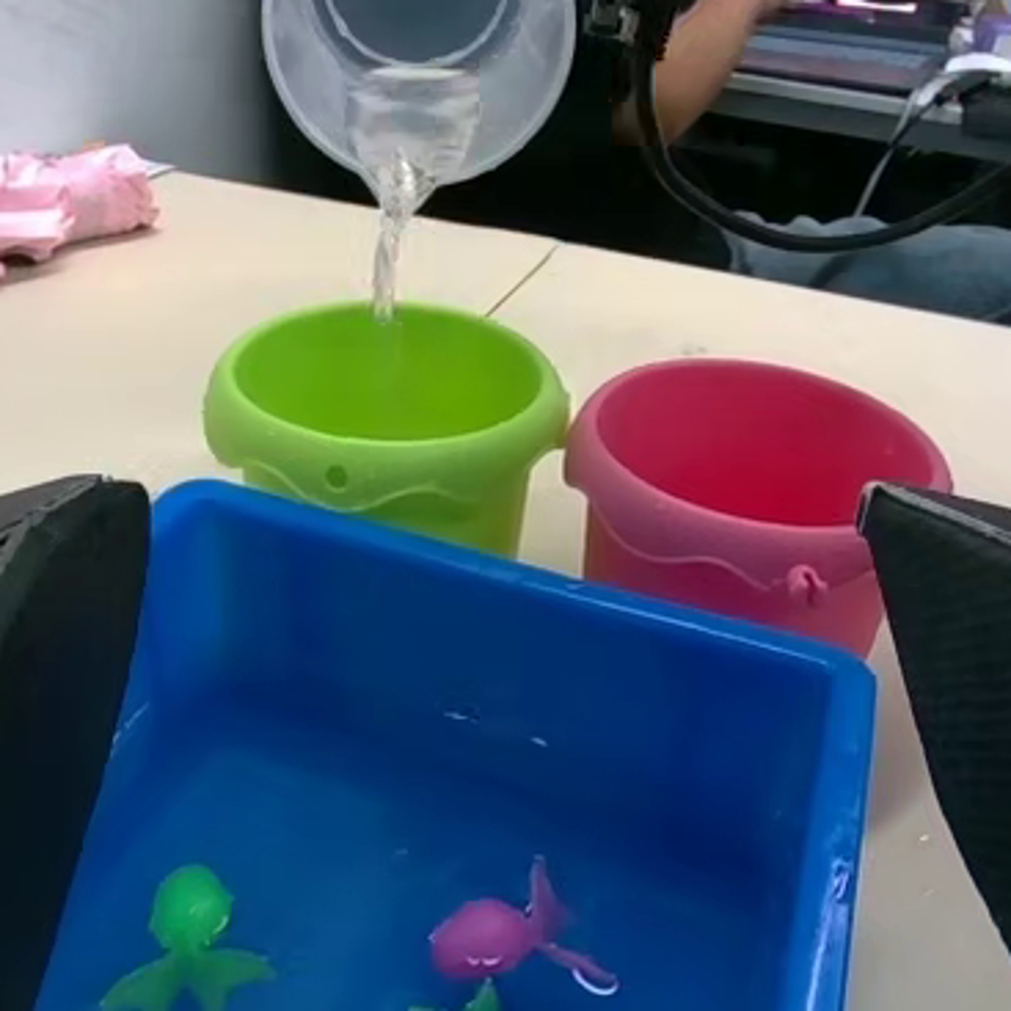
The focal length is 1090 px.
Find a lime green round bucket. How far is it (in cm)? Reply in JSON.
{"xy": [389, 417], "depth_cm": 40.5}
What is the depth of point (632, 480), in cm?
29.8
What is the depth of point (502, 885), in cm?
28.0
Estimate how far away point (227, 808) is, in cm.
30.1
